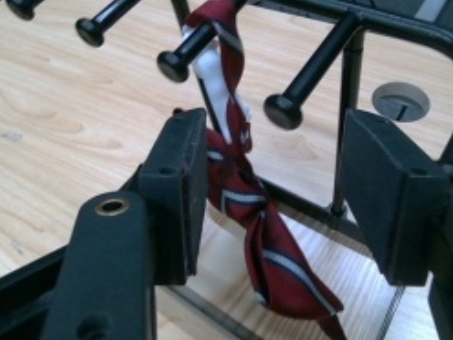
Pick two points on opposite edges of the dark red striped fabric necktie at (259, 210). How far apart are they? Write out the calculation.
Actual size ≈ 12.7 cm
Edges: (190, 17), (299, 319)
Size in the image = √((299 - 190)² + (319 - 17)²) = 321 px
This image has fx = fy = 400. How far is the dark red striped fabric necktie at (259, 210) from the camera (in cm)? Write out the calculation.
Depth = focal length × actual size / size in the image = 400 × 12.7 / 321 = 15.8 cm
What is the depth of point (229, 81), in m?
0.163
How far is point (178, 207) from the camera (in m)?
0.075
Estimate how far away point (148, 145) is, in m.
0.358
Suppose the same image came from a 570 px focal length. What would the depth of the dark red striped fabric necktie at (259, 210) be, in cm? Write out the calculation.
Depth = focal length × actual size / size in the image = 570 × 12.7 / 321 = 22.6 cm
